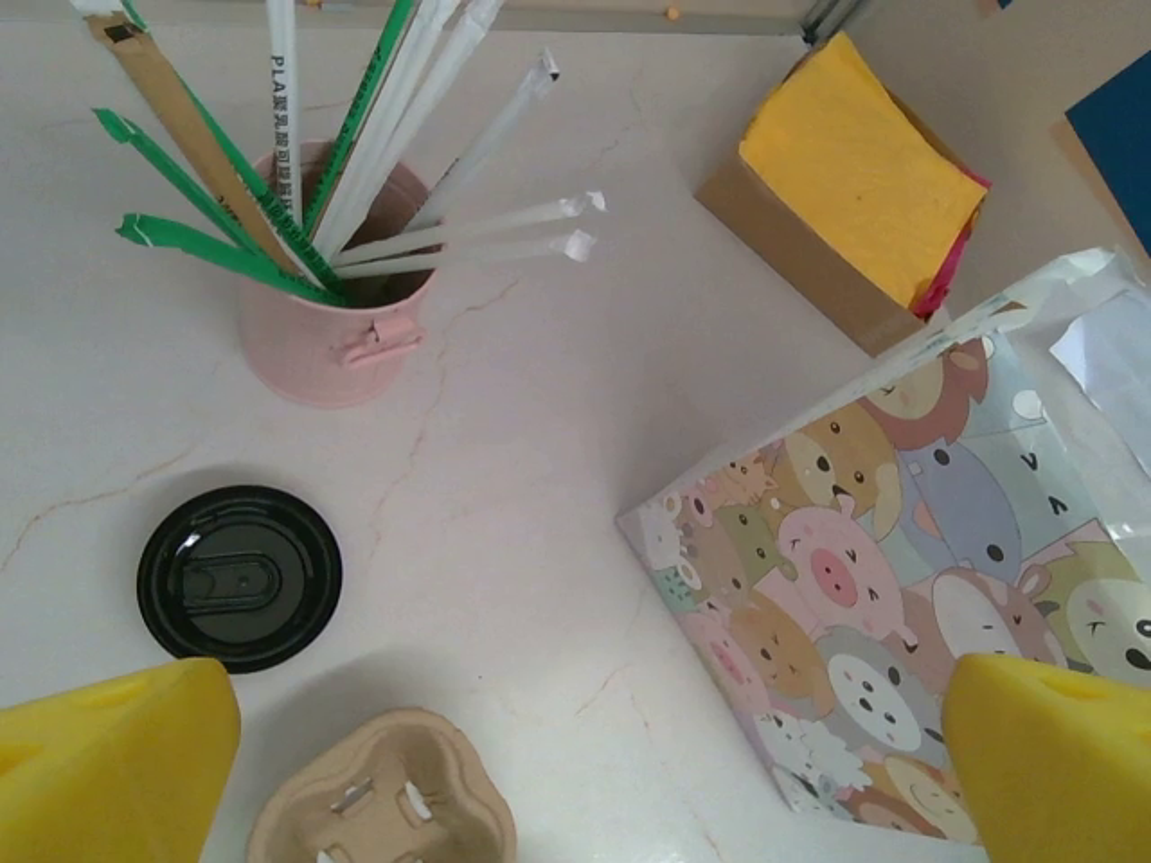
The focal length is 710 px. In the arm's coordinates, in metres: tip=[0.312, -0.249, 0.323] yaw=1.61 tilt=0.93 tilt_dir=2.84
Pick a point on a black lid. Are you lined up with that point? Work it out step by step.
Black lid: at (238, 583)
Going straight down, the gripper lands at: (343, 724)
Error right in the image ≈ -0.058 m
Error up in the image ≈ 0.065 m
Image right, in the arm's axes = (cos(yaw), sin(yaw)) = (cos(1.61), sin(1.61)) = (-0.039, 0.999)
Image up, in the arm's axes = (-sin(yaw), cos(yaw)) = (-0.999, -0.039)
Move = error right × image right + error up × image up = -0.058 × (-0.039, 0.999) + 0.065 × (-0.999, -0.039) = (-0.063, -0.060) m
New position = tip + move = (0.312, -0.249) + (-0.063, -0.060) = (0.249, -0.309) m
Distance to move = √((-0.063)² + (-0.060)²) = 0.087 m
Lined up (within 0.02 m)? 0.087 ≥ 0.02, so no
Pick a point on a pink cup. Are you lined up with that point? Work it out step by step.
Pink cup: at (317, 355)
Going straight down, the gripper lands at: (343, 724)
Error right in the image ≈ -0.039 m
Error up in the image ≈ 0.165 m
Image right, in the arm's axes = (cos(yaw), sin(yaw)) = (cos(1.61), sin(1.61)) = (-0.039, 0.999)
Image up, in the arm's axes = (-sin(yaw), cos(yaw)) = (-0.999, -0.039)
Move = error right × image right + error up × image up = -0.039 × (-0.039, 0.999) + 0.165 × (-0.999, -0.039) = (-0.163, -0.045) m
New position = tip + move = (0.312, -0.249) + (-0.163, -0.045) = (0.149, -0.294) m
Distance to move = √((-0.163)² + (-0.045)²) = 0.169 m
Lined up (within 0.02 m)? 0.169 ≥ 0.02, so no
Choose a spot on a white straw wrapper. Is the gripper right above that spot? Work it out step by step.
White straw wrapper: at (572, 243)
Going straight down, the gripper lands at: (343, 724)
Error right in the image ≈ 0.048 m
Error up in the image ≈ 0.172 m
Image right, in the arm's axes = (cos(yaw), sin(yaw)) = (cos(1.61), sin(1.61)) = (-0.039, 0.999)
Image up, in the arm's axes = (-sin(yaw), cos(yaw)) = (-0.999, -0.039)
Move = error right × image right + error up × image up = 0.048 × (-0.039, 0.999) + 0.172 × (-0.999, -0.039) = (-0.174, 0.041) m
New position = tip + move = (0.312, -0.249) + (-0.174, 0.041) = (0.138, -0.208) m
Distance to move = √((-0.174)² + 0.041²) = 0.179 m
Lined up (within 0.02 m)? 0.179 ≥ 0.02, so no
